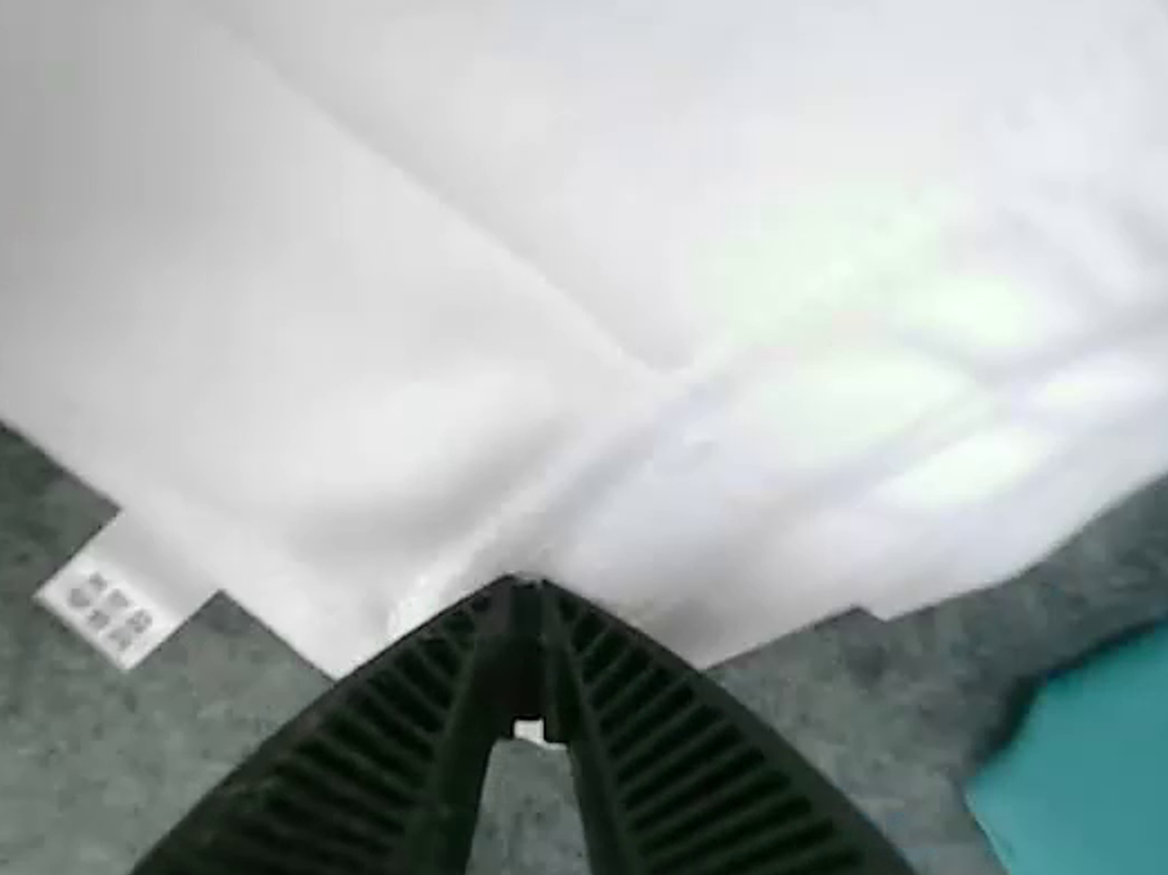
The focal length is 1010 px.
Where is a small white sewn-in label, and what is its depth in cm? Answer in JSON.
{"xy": [106, 603], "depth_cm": 15.5}
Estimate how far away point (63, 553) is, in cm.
15.1
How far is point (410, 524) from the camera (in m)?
0.141
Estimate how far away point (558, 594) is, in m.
0.131
